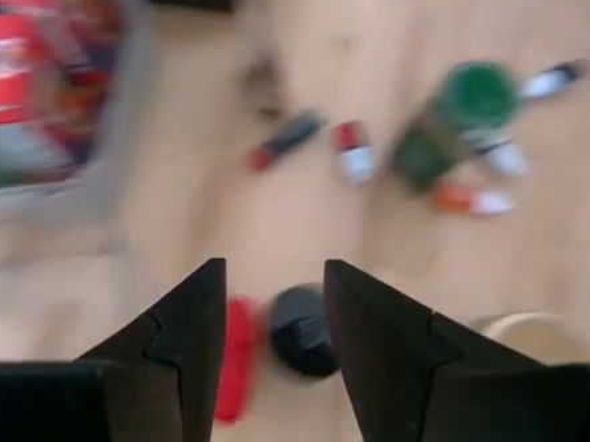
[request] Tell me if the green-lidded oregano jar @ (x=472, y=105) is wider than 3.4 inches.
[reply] No.
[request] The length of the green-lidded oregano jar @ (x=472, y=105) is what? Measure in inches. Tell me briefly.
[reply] Around 4.0 inches long.
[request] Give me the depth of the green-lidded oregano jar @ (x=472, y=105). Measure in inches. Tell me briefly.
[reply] Roughly 9.5 inches from the viewpoint.
